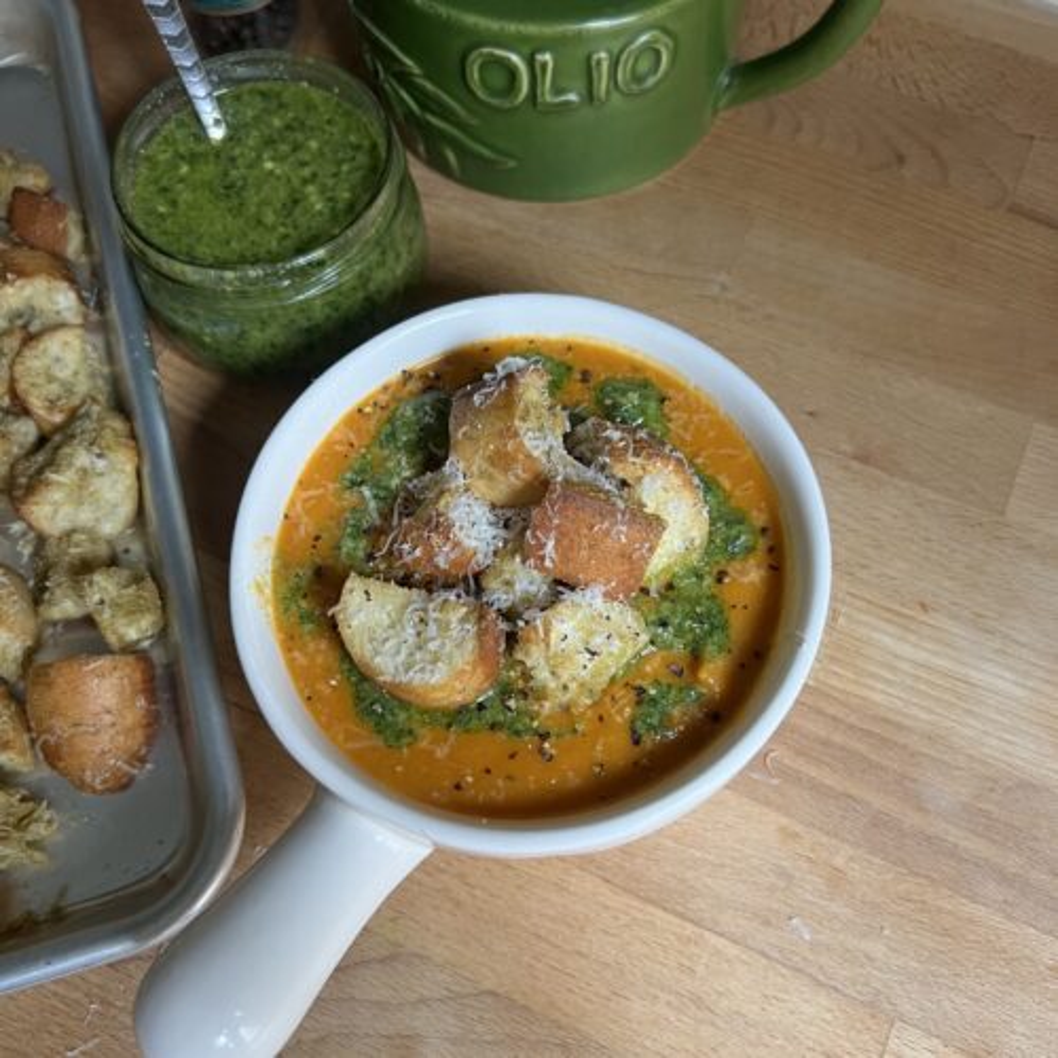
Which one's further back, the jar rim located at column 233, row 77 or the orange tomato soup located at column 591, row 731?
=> The jar rim is deeper.
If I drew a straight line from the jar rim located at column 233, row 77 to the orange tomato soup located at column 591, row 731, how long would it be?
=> Roughly 20.5 centimeters.
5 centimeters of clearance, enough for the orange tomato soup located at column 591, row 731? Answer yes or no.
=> no
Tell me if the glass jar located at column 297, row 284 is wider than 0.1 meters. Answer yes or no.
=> no
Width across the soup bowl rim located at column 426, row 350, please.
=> About 13.7 centimeters, judging by the image.
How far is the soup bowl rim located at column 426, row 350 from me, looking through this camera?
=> I'd estimate 47.1 centimeters.
